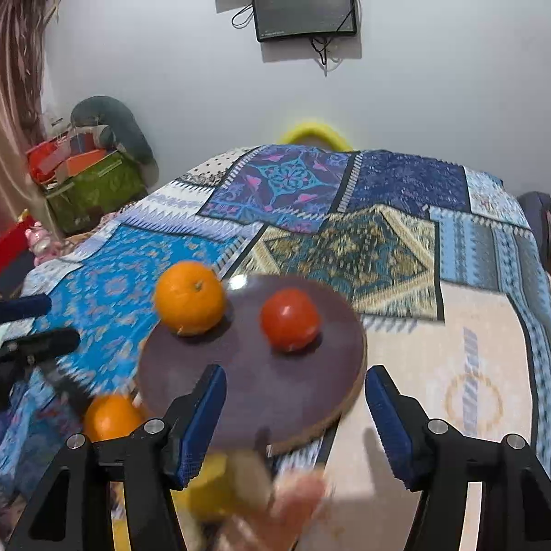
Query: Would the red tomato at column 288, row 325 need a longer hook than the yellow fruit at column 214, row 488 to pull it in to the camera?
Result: Yes
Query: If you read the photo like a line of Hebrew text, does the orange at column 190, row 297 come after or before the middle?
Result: After
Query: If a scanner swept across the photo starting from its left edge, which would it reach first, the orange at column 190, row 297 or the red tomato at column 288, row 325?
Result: The orange
